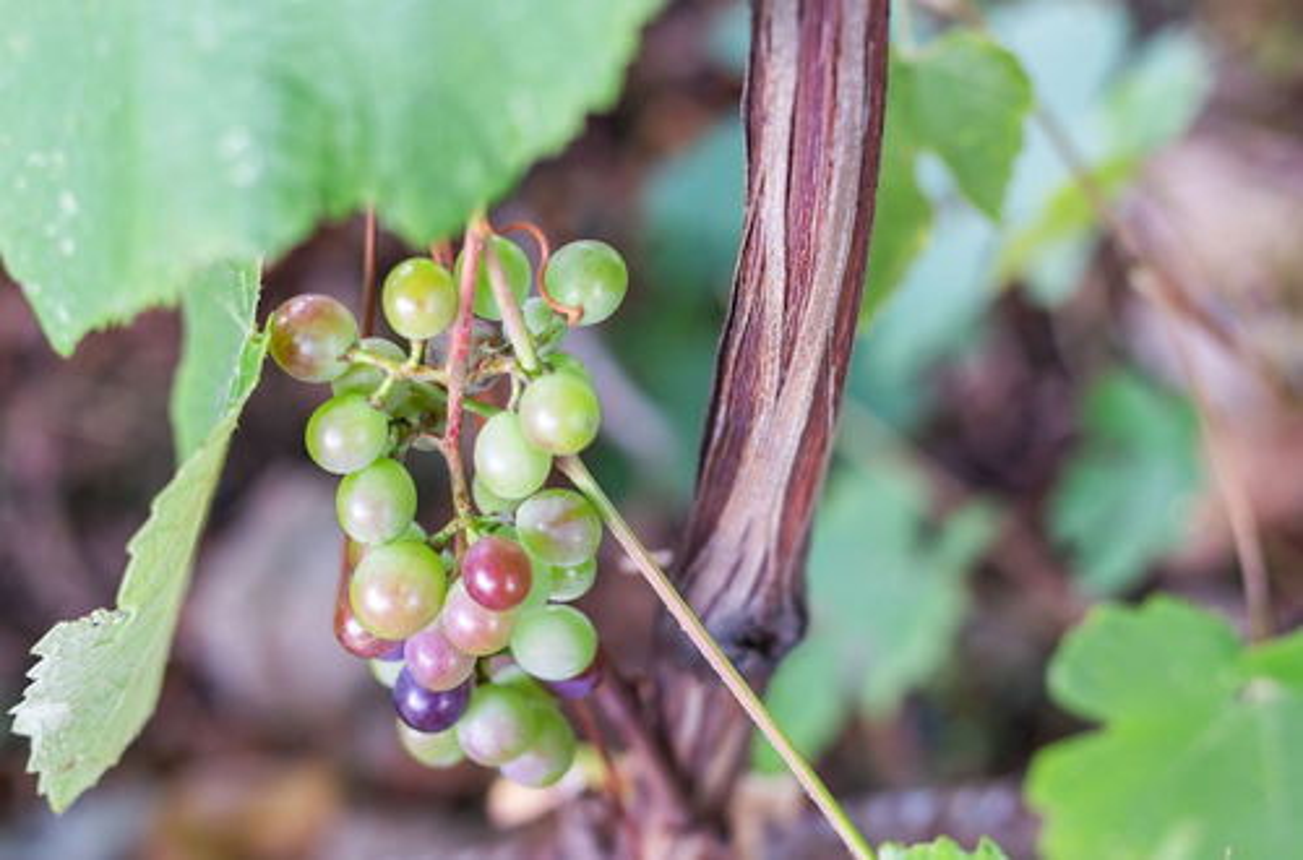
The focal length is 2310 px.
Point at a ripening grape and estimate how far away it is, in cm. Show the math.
Location: (397, 587)
Edges: (366, 626), (431, 551)
Apparent span = sqrt((431 - 366)**2 + (626 - 551)**2) = 99 px
Actual span ~ 1.5 cm
Distance from the camera = focal length * actual span / apparent span = 2310 * 1.5 / 99 = 35.0 cm
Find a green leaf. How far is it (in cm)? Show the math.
Location: (149, 595)
Edges: (50, 803), (254, 267)
Apparent span = sqrt((254 - 50)**2 + (803 - 267)**2) = 574 px
Actual span ~ 8.8 cm
Distance from the camera = focal length * actual span / apparent span = 2310 * 8.8 / 574 = 35.4 cm
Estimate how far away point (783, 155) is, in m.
0.334
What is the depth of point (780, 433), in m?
0.361
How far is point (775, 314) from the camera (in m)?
0.346
